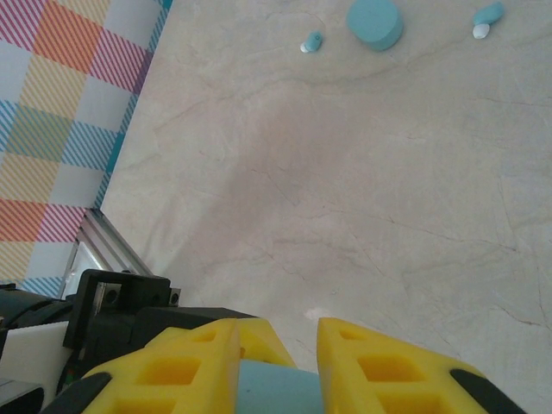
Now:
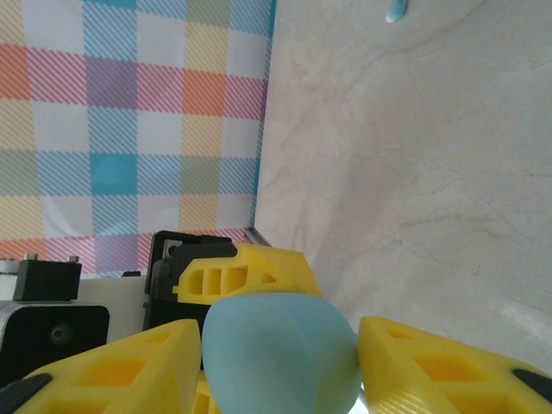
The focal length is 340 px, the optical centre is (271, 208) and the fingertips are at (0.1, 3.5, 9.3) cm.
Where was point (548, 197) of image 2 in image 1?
[400, 241]
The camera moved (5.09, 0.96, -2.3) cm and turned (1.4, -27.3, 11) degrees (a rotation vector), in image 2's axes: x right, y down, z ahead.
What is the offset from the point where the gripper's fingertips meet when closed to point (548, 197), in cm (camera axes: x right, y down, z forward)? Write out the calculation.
Match in image 1: (400, 241)
Lens distortion: small
With the camera's turn undone = (400, 241) rotated by (-1.4, 27.3, -11) degrees = (657, 209)
Shift in x = 657 - 548 = 109 px
Pixels from centre = 657 - 271 = 386 px
Depth = (focal length * move right - pixels from centre * move ahead) / shift = (340 * 5.09 - 386 * (-2.3)) / 109 = (1730.6 - (-887.8)) / 109 = 2618.4 / 109 = 24.0 cm
Right of the camera = (x - centre x) * depth / focal length = (548 - 271) * 24.0 / 340 = 19.6 cm
Down from the camera = (y - centre y) * depth / focal length = (197 - 208) * 24.0 / 340 = -0.8 cm
From the fingertips = (right, down, depth) - fingertips = (19.6, -0.8, 24.0) - (0.1, 3.5, 9.3) = (19.5, -4.3, 14.7) cm
Between the fingers? no
